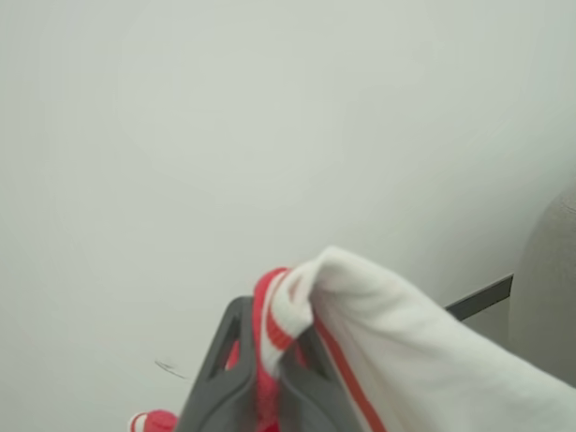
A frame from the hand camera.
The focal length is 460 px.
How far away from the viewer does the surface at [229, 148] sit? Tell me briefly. Seen from the camera, the surface at [229, 148] lies at a depth of 0.645 m.
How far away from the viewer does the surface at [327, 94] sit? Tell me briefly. Seen from the camera, the surface at [327, 94] lies at a depth of 0.680 m.
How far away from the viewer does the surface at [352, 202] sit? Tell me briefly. Seen from the camera, the surface at [352, 202] lies at a depth of 0.745 m.
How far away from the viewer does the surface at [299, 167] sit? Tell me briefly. Seen from the camera, the surface at [299, 167] lies at a depth of 0.691 m.
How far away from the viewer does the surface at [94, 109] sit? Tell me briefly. Seen from the camera, the surface at [94, 109] lies at a depth of 0.568 m.
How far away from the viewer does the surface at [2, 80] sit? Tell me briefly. Seen from the camera, the surface at [2, 80] lies at a depth of 0.523 m.
